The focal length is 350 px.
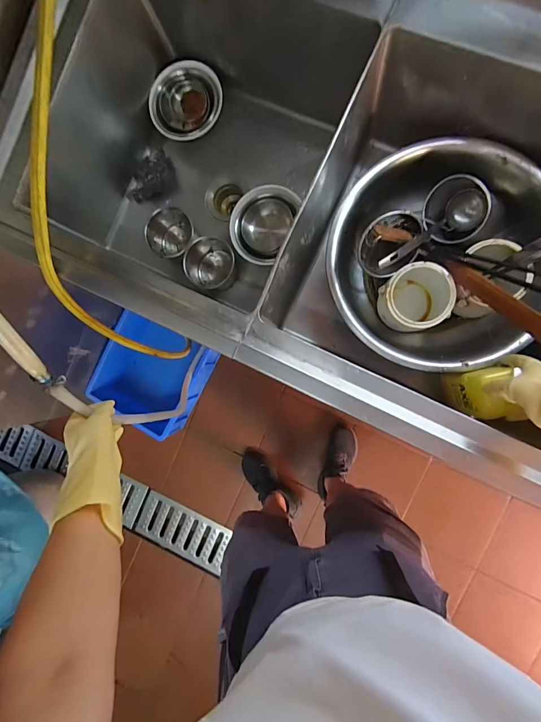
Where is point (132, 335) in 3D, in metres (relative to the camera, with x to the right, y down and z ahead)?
(-0.524, -0.098, 1.320)

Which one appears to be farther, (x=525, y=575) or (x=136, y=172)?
(x=525, y=575)

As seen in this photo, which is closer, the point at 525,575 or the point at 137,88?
the point at 137,88

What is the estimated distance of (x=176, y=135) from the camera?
2.807ft

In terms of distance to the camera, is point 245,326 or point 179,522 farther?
point 179,522

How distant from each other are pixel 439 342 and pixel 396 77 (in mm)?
535

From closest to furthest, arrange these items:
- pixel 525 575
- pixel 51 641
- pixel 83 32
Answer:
1. pixel 51 641
2. pixel 83 32
3. pixel 525 575

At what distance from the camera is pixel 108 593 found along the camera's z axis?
0.36 m

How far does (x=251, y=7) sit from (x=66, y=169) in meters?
0.53

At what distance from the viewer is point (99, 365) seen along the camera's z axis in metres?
1.30

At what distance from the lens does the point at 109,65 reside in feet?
2.34

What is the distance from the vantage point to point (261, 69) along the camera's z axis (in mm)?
757

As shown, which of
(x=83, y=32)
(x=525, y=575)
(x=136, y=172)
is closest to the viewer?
(x=83, y=32)

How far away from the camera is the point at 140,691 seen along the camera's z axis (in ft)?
4.68

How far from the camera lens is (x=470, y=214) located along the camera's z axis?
0.73 m

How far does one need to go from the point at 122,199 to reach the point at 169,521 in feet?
4.08

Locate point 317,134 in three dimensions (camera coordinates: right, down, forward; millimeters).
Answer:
(107, -523, 801)

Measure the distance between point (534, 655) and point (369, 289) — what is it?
5.093ft

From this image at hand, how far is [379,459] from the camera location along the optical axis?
4.515 ft

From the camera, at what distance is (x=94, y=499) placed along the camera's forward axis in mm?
422

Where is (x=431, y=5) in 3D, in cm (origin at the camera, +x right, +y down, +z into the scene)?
(24.6, -54.2, 53.0)

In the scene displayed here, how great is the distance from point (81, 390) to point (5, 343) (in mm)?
906

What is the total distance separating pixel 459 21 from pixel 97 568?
89.3 cm
